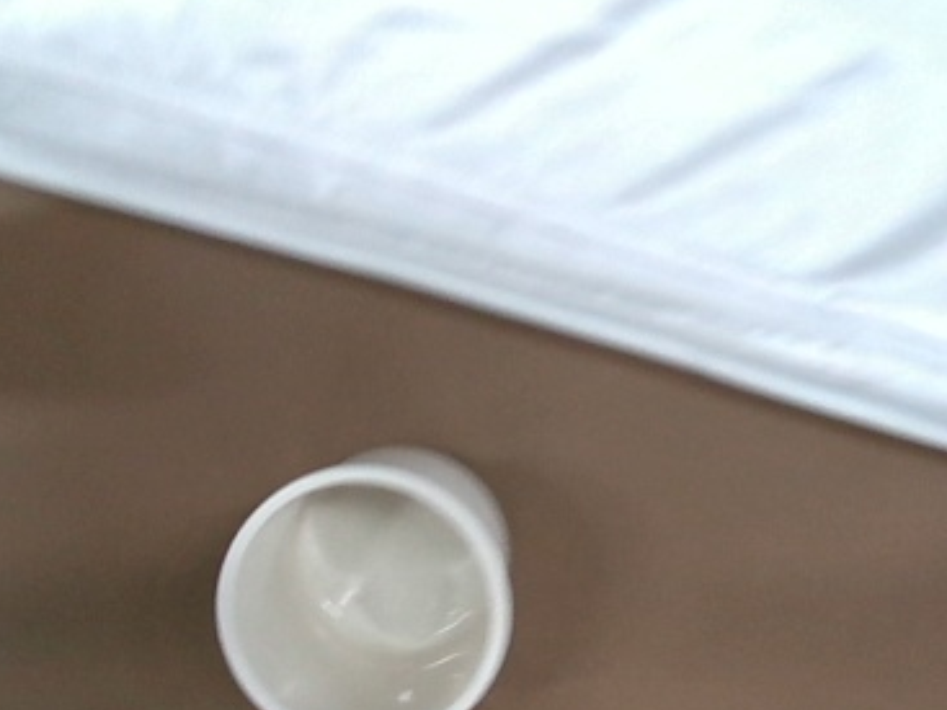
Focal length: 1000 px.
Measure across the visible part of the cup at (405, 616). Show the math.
Physical size ≈ 9.5 cm
Edge pixels: (240, 531), (500, 665)
Size in the image = √((500 - 240)² + (665 - 531)²) = 292 px
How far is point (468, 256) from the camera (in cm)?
38.2
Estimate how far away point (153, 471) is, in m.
0.39
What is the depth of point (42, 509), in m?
0.40
